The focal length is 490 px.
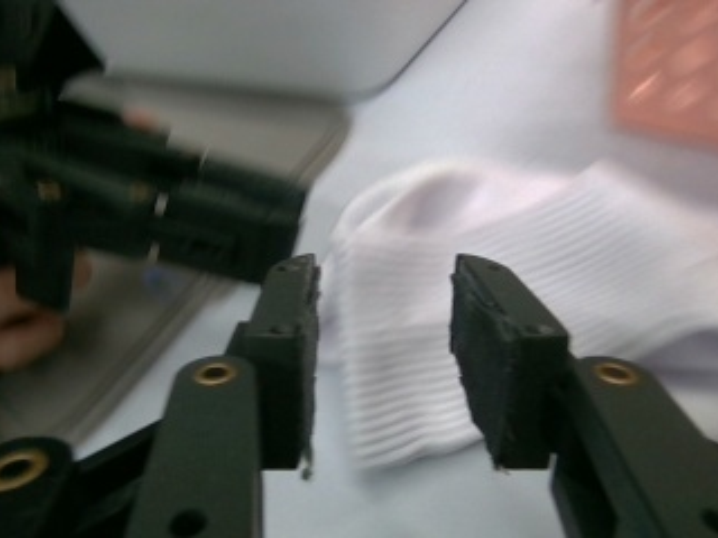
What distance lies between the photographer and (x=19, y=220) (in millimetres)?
144

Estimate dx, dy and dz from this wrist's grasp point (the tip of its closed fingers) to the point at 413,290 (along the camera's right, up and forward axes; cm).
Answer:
(1.4, -0.1, 6.1)

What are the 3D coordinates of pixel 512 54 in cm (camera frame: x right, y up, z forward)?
(8.4, 11.7, 26.8)

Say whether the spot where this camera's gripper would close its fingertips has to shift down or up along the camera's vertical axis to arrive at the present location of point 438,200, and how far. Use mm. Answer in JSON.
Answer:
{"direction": "up", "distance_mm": 33}

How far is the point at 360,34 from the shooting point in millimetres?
252

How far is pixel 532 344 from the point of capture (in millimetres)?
71

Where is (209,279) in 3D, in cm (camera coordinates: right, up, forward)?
(-6.7, -0.5, 21.9)

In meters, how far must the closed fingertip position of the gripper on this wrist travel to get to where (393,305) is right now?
0.059

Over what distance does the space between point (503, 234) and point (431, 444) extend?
7.6 cm

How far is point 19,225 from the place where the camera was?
14.4 cm

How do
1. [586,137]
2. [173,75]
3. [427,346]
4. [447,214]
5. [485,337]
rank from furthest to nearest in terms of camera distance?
[173,75] > [586,137] > [447,214] > [427,346] > [485,337]

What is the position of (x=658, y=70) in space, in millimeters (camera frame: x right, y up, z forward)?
(109, 72, 178)

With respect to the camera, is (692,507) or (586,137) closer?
(692,507)

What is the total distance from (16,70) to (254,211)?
0.097 m

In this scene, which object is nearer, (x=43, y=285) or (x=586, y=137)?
(x=43, y=285)

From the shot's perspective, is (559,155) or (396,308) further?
(559,155)

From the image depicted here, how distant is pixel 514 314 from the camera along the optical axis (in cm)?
7.7

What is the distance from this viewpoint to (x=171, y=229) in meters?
0.144

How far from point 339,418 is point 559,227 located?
99 mm

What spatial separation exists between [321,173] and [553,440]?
0.196 metres

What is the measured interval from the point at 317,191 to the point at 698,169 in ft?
0.518

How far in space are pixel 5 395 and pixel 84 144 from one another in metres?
0.122

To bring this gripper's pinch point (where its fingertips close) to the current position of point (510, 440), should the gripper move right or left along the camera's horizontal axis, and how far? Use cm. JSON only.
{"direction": "right", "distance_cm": 1.7}

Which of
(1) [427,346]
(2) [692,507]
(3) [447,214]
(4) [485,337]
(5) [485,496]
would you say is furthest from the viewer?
(3) [447,214]

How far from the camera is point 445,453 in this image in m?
0.145

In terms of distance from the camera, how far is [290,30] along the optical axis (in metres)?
0.258

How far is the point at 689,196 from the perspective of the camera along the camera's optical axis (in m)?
0.177
